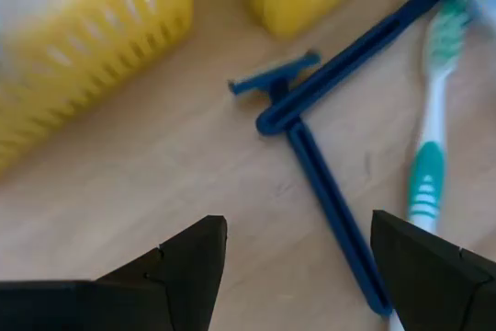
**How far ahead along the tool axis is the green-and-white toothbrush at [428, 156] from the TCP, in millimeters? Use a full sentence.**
Moving straight along its axis, the tool tip reaches the level of the green-and-white toothbrush at [428, 156] after 31 millimeters.

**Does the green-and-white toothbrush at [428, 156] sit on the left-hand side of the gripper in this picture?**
No

